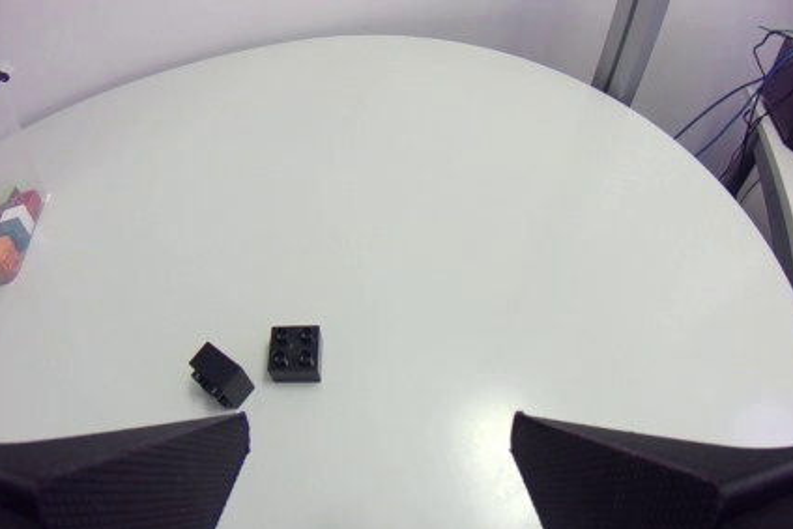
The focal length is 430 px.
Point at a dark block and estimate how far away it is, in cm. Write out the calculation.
Pixel: (296, 343)
Endpoints: (294, 326), (294, 382)
Size in pixels = 382 - 326 = 56 px
Real size ~ 3.5 cm
Distance from the camera = focal length * real size / size in pixels = 430 * 3.5 / 56 = 26.9 cm
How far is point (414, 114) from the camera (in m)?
0.42
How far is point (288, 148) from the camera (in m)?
0.39
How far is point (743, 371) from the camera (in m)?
0.27
